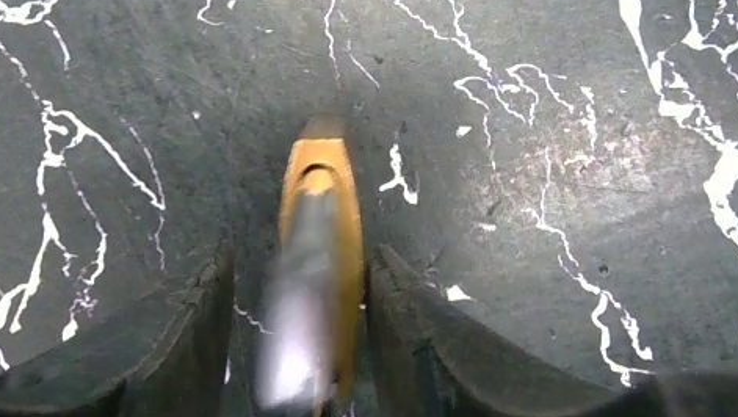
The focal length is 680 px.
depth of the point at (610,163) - 0.17 metres
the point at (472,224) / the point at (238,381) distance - 0.08 metres
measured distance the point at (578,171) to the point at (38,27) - 0.14 metres
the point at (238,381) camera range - 0.19 metres
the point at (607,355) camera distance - 0.19 metres
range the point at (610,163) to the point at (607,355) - 0.05 metres
